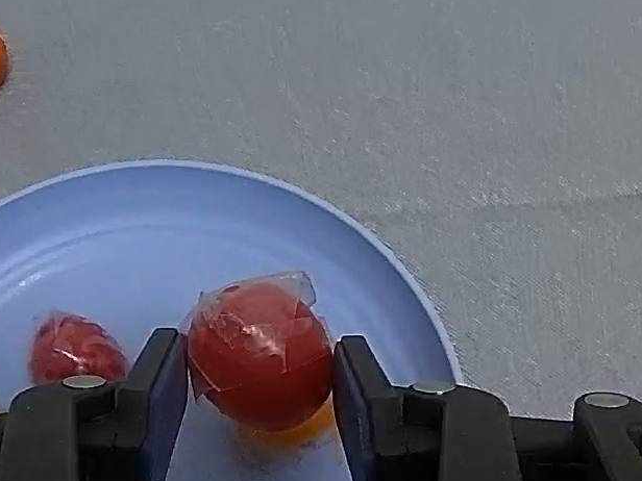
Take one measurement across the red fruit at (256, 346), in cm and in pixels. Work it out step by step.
True size ≈ 2.8 cm
Edges: (239, 283), (280, 430)
Size in pixels = sqrt((280 - 239)^2 + (430 - 283)^2) = 153 px
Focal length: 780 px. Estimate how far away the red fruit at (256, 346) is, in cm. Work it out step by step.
Depth = focal length * true size / size in pixels = 780 * 2.8 / 153 = 14.3 cm
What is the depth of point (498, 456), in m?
0.08
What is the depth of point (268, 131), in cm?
31.4
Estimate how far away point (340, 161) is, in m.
0.30
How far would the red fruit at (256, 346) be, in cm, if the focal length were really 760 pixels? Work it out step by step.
Depth = focal length * true size / size in pixels = 760 * 2.8 / 153 = 13.9 cm
